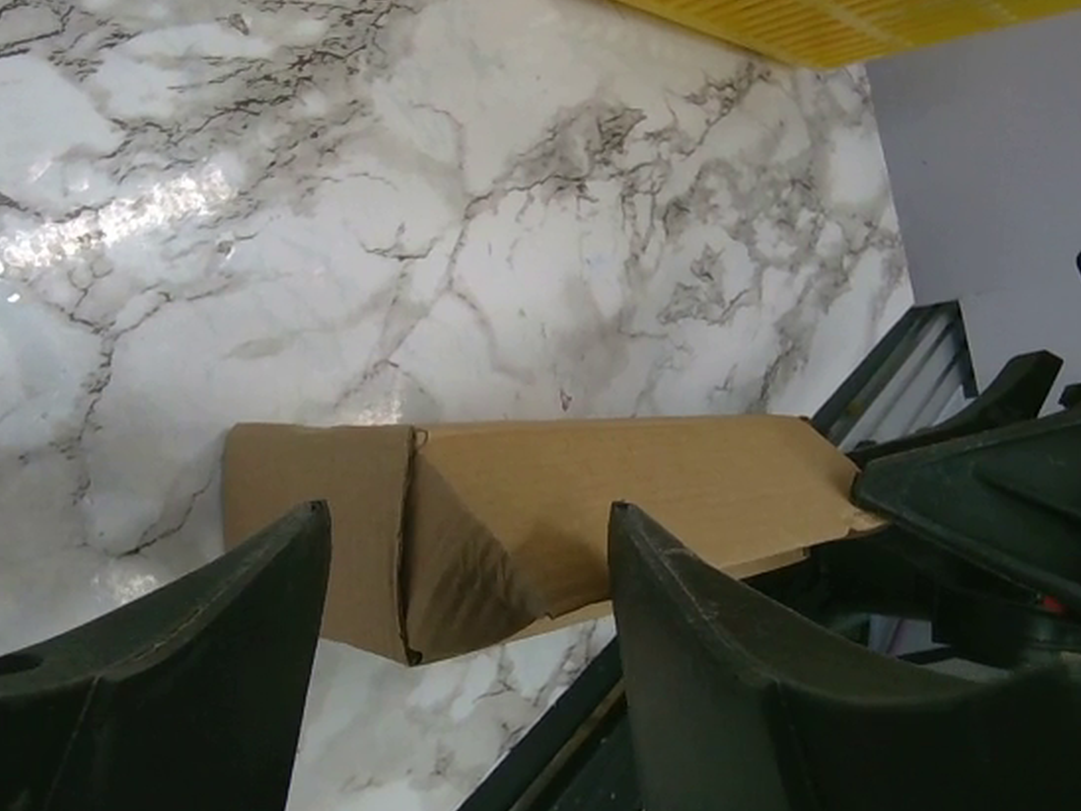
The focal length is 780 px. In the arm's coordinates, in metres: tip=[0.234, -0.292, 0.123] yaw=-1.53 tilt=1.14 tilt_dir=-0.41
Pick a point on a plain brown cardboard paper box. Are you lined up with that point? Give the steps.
Plain brown cardboard paper box: pixel (468, 527)
Going straight down, the gripper lands at: (455, 520)
Offset right in the image ≈ 0.001 m
Offset up in the image ≈ -0.002 m
Image right, in the arm's axes = (cos(yaw), sin(yaw)) = (cos(-1.53), sin(-1.53)) = (0.041, -0.999)
Image up, in the arm's axes = (-sin(yaw), cos(yaw)) = (0.999, 0.041)
Move = offset right × image right + offset up × image up = 0.001 × (0.041, -0.999) + (-0.002) × (0.999, 0.041) = (-0.002, -0.001) m
Target = tip + move = (0.234, -0.292) + (-0.002, -0.001) = (0.232, -0.293) m
Distance to move = √((-0.002)² + (-0.001)²) = 0.002 m
Lined up (within 0.02 m)? 0.002 < 0.02, so yes
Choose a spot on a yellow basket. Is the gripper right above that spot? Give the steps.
Yellow basket: pixel (823, 4)
Going straight down, the gripper lands at: (455, 520)
Offset right in the image ≈ 0.253 m
Offset up in the image ≈ 0.234 m
Image right, in the arm's axes = (cos(yaw), sin(yaw)) = (cos(-1.53), sin(-1.53)) = (0.041, -0.999)
Image up, in the arm's axes = (-sin(yaw), cos(yaw)) = (0.999, 0.041)
Move = offset right × image right + offset up × image up = 0.253 × (0.041, -0.999) + 0.234 × (0.999, 0.041) = (0.244, -0.243) m
Target = tip + move = (0.234, -0.292) + (0.244, -0.243) = (0.478, -0.535) m
Distance to move = √(0.244² + (-0.243)²) = 0.344 m
Lined up (within 0.02 m)? 0.344 ≥ 0.02, so no
